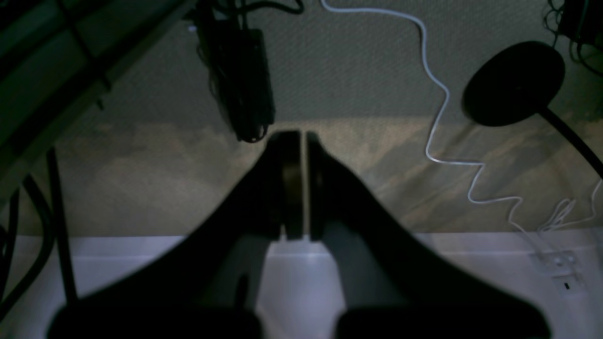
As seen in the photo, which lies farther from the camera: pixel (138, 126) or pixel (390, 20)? pixel (138, 126)
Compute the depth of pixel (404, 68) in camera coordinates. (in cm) 60.5
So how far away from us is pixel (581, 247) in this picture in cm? 110.8
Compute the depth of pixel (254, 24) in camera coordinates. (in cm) 53.1
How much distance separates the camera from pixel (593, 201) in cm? 99.9
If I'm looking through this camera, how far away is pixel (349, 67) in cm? 60.2
